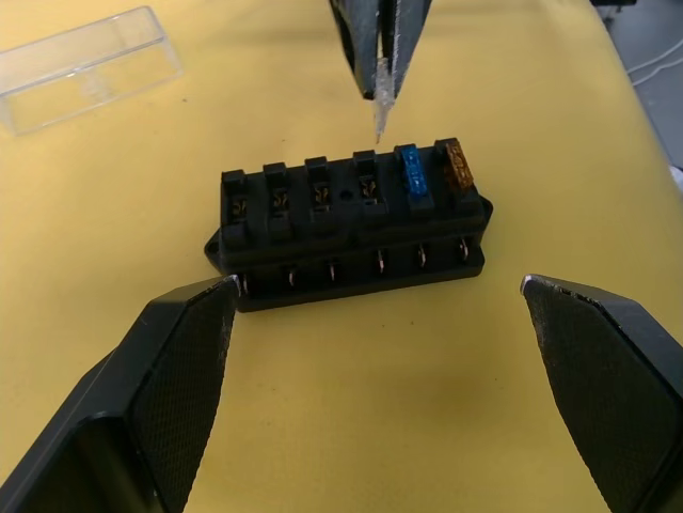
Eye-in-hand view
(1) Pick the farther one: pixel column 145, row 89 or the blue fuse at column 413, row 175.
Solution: pixel column 145, row 89
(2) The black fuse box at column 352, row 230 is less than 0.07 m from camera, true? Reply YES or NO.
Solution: NO
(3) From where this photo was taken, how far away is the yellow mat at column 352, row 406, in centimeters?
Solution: 13.5 cm
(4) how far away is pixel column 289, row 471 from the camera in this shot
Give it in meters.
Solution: 0.127 m
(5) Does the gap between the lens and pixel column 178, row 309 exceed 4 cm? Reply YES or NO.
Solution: YES
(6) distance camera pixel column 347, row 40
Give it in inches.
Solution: 4.7 in
